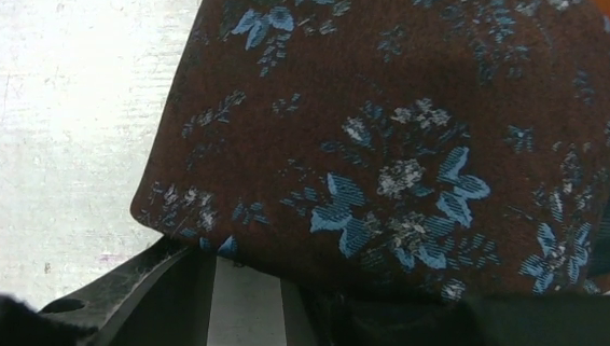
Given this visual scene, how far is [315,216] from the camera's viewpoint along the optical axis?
0.273 ft

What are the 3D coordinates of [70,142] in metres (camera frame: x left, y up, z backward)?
(0.077, 0.010, -0.145)

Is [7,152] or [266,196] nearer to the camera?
[266,196]

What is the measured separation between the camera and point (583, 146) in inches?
3.37

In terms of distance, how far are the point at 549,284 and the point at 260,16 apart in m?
0.069

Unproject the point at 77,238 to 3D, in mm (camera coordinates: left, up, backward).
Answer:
(75, -22, -148)

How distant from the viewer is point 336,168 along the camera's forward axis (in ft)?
0.273

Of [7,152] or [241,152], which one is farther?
[7,152]

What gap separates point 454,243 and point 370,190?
16mm

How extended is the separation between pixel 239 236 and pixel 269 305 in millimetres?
75

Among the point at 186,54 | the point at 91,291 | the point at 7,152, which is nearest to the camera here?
the point at 91,291

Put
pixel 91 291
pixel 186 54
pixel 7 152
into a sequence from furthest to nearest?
pixel 7 152 → pixel 186 54 → pixel 91 291

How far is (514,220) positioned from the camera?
82 mm

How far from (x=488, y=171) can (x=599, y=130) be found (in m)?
0.023

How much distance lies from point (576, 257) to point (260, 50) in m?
0.067

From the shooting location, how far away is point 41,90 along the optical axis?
0.143m

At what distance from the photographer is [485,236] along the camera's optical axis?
8.1 cm

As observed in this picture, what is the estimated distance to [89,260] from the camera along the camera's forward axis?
14.9cm

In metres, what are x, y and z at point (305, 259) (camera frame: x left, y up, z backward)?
(0.000, -0.015, -0.084)

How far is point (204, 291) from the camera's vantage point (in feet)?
0.377

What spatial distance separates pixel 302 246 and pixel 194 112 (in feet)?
0.113

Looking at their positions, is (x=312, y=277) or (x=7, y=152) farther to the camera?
(x=7, y=152)

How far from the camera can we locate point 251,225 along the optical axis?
0.085 meters
